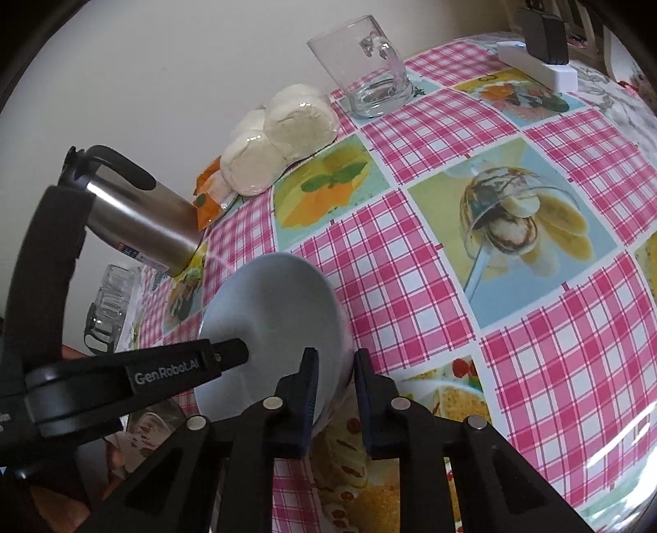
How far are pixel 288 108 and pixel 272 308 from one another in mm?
206

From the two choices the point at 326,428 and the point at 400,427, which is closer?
the point at 400,427

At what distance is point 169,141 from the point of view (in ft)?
1.121

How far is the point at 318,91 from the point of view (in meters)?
0.233

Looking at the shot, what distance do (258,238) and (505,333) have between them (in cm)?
23.1

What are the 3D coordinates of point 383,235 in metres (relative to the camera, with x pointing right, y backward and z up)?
(0.035, -0.170, 0.037)

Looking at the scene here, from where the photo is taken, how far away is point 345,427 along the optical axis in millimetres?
135

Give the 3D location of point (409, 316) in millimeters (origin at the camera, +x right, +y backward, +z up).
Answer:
(44, -141, -16)

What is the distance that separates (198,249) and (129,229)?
117 millimetres

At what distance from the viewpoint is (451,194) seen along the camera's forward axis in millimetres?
152

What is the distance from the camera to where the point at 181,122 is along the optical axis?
321 millimetres

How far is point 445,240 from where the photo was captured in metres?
0.145

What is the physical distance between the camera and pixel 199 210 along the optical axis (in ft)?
0.998

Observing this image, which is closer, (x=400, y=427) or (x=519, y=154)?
(x=400, y=427)

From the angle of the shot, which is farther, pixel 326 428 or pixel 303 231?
pixel 303 231

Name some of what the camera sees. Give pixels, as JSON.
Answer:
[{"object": "white power strip", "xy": [538, 65]}]

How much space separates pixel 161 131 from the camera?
31.9 centimetres

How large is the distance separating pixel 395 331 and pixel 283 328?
2.73 inches
